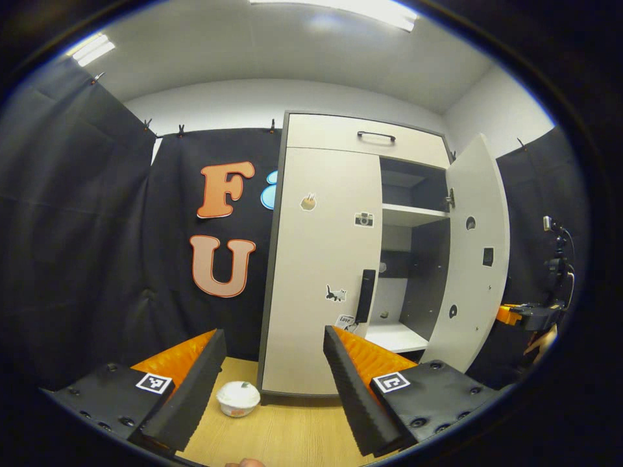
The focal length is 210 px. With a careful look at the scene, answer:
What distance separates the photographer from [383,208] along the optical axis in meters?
0.528

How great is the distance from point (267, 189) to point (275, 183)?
58mm

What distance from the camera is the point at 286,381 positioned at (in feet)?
1.476

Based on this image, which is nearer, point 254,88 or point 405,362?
point 405,362

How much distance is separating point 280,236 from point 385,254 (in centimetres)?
47.8

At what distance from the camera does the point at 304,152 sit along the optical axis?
51.5 centimetres

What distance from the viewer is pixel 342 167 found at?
0.514 meters

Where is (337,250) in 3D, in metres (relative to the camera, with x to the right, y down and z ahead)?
(0.063, 0.046, 0.487)

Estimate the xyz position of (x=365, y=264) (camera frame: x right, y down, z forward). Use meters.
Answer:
(0.133, 0.083, 0.487)

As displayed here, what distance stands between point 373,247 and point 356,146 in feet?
1.022

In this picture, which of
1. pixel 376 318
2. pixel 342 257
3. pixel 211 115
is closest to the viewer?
pixel 342 257

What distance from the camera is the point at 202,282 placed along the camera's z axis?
91.4 centimetres

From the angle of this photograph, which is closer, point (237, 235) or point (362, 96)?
point (237, 235)

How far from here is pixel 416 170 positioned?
0.589 meters

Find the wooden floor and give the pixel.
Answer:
(279,434)

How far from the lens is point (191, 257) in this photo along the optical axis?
91.7 centimetres

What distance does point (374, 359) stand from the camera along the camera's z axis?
96mm

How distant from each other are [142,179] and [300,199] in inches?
36.31
